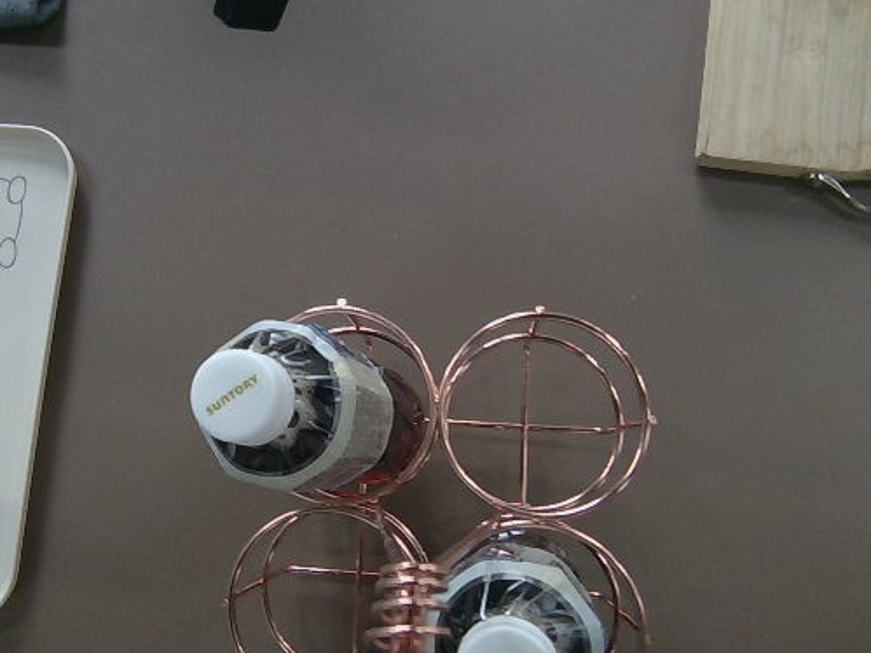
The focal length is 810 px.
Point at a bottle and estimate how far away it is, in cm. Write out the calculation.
Location: (287, 440)
Opposite edges: (262, 484), (345, 347)
Apparent size = √((345 - 262)² + (484 - 347)²) = 160 px
Physical size ≈ 6.1 cm
Depth = focal length × physical size / apparent size = 810 × 6.1 / 160 = 30.9 cm
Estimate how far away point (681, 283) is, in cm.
46.9
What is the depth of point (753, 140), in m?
0.463
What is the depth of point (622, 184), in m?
0.479
